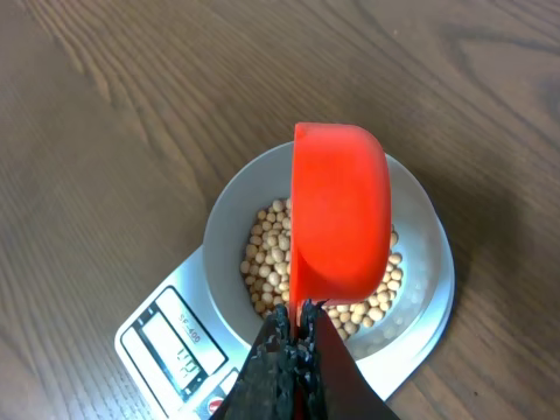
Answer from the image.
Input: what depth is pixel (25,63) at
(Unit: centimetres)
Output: 42.4 centimetres
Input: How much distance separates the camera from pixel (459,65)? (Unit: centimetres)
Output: 30.2 centimetres
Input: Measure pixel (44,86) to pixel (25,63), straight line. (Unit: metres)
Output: 0.053 metres
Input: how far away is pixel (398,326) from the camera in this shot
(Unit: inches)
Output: 7.0 inches
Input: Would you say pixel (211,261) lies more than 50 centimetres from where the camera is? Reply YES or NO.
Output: NO
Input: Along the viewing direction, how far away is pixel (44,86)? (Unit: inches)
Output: 15.9 inches
